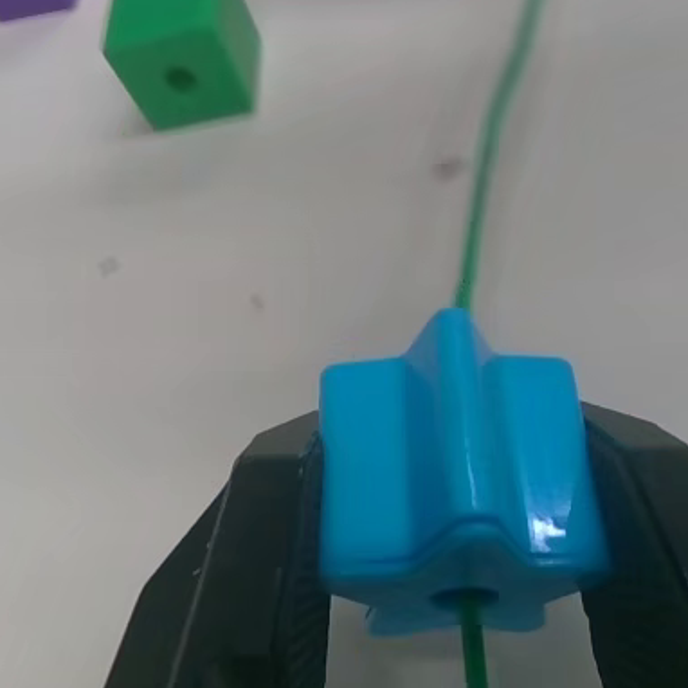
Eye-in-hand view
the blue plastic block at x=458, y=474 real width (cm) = 2.9
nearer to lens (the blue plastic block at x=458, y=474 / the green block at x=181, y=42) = blue plastic block
